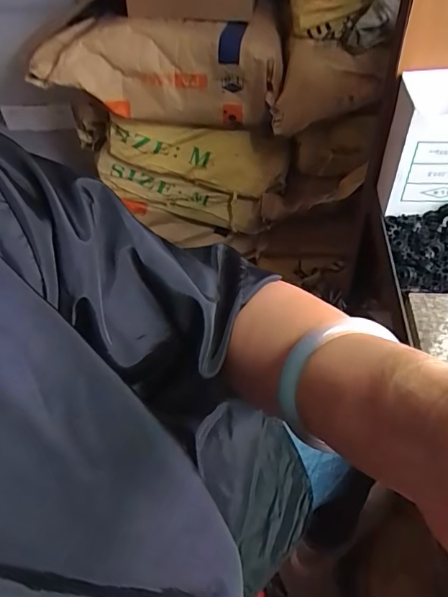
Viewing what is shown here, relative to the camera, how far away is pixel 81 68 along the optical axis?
94.5 centimetres

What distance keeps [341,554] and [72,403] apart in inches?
30.14

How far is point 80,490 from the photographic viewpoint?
22.7 cm

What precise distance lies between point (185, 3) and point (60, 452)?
122.1 centimetres

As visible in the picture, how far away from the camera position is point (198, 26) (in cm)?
95.2

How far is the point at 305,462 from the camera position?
50.2cm

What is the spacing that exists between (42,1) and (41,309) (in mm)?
1547

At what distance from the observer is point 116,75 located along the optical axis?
3.132 feet

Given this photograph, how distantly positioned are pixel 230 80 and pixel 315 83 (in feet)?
0.576

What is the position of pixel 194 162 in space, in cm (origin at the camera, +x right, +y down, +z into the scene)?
(-7.3, -33.6, 111.6)

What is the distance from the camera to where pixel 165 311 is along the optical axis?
268 mm

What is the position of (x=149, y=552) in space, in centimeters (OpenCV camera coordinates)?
(-4.5, 15.3, 26.8)

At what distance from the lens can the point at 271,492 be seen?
0.477 m

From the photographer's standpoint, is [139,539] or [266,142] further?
[266,142]

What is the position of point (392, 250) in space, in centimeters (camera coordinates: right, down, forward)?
(20.3, -5.7, 53.9)

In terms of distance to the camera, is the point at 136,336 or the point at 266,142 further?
the point at 266,142

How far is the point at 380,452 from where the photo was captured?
0.549ft

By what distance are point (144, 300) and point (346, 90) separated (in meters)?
0.876

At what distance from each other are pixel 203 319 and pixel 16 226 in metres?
0.109

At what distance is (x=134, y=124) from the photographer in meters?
1.056

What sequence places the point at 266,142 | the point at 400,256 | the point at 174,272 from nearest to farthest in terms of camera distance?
the point at 174,272 → the point at 400,256 → the point at 266,142

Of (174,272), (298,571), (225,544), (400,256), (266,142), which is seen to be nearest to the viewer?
(174,272)

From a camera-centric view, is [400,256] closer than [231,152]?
Yes
